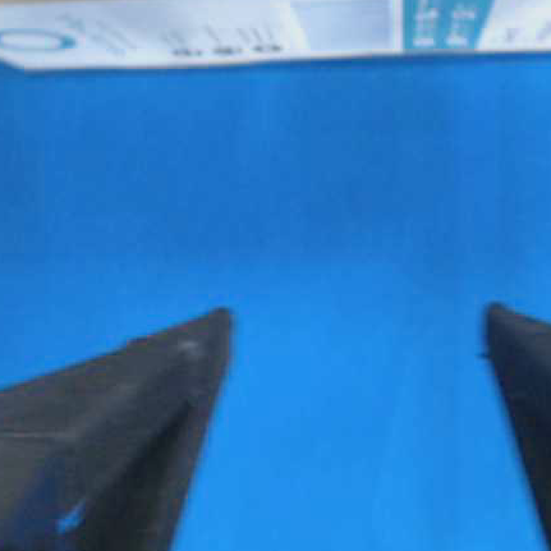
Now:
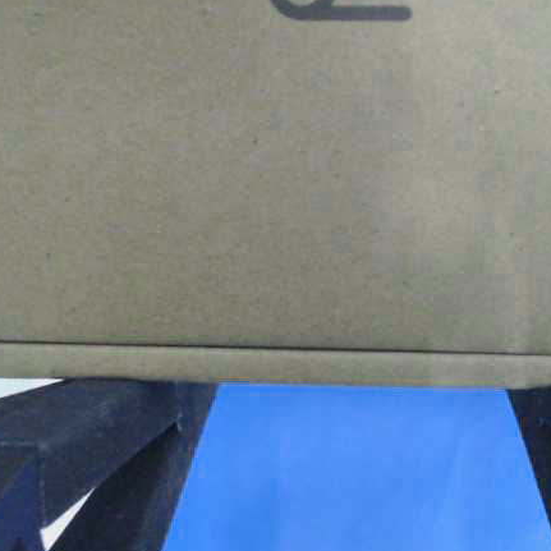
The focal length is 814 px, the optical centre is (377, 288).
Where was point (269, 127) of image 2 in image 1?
out of view
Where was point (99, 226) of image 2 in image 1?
out of view
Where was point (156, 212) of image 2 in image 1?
out of view
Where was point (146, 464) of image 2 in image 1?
on the gripper
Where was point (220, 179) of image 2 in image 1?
out of view
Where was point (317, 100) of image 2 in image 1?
out of view
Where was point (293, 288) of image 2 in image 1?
out of view
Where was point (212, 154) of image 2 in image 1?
out of view
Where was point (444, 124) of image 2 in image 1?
out of view
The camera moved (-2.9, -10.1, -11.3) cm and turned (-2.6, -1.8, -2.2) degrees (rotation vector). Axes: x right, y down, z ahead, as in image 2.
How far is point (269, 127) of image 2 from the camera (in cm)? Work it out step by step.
Match in image 1: out of view, so can't triangulate
Depth ≈ 10.5 cm
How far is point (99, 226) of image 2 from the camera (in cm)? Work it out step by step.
Match in image 1: out of view, so can't triangulate
Depth ≈ 10.8 cm
